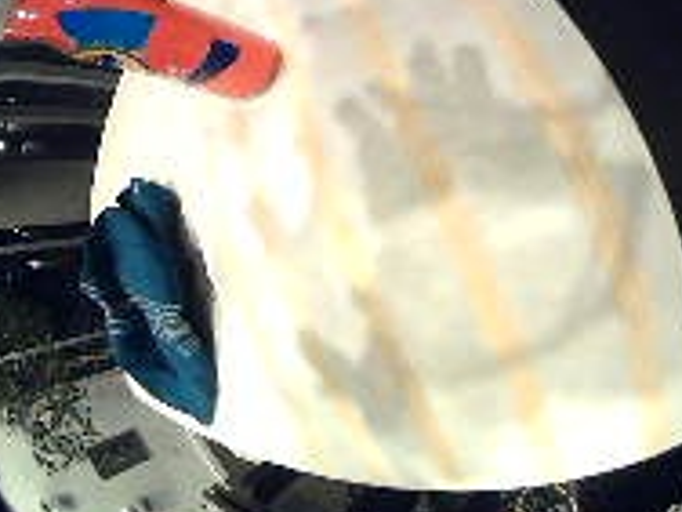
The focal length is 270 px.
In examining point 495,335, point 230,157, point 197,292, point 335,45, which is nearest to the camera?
point 495,335

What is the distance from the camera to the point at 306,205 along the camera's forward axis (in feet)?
0.598

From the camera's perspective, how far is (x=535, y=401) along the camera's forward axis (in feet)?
0.370

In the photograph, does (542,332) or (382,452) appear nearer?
(542,332)

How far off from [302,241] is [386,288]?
0.222ft

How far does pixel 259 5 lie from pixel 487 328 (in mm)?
327

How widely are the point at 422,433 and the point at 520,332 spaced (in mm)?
97

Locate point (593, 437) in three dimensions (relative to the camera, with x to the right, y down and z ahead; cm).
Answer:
(12.7, 10.9, 9.4)

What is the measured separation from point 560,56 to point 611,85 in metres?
0.029

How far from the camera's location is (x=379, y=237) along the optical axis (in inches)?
6.02

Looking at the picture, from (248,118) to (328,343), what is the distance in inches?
7.28

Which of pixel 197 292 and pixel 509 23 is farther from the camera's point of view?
pixel 197 292

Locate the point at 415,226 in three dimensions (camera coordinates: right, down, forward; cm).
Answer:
(3.8, -1.5, 13.8)

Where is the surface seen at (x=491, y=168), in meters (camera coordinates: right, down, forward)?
(0.069, -0.040, 0.110)

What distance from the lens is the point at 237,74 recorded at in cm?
16.6

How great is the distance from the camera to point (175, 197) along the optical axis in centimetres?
31.5

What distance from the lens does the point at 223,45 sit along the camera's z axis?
14.1 cm

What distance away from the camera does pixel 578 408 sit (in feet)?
0.323

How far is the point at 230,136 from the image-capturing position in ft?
0.756

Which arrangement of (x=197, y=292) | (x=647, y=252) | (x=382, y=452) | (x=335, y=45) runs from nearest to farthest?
(x=647, y=252), (x=335, y=45), (x=382, y=452), (x=197, y=292)

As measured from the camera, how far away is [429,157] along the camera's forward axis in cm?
12.8

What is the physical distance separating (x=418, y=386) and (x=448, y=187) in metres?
0.117
